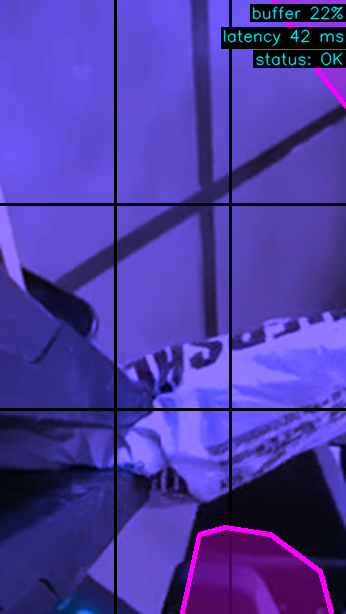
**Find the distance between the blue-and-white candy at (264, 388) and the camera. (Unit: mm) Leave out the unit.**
96

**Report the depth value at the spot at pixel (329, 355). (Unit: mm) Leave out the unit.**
96

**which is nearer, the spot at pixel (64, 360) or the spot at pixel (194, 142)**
spot at pixel (64, 360)

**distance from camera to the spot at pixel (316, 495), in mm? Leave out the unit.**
133

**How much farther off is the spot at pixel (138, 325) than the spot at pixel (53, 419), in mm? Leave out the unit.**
2227

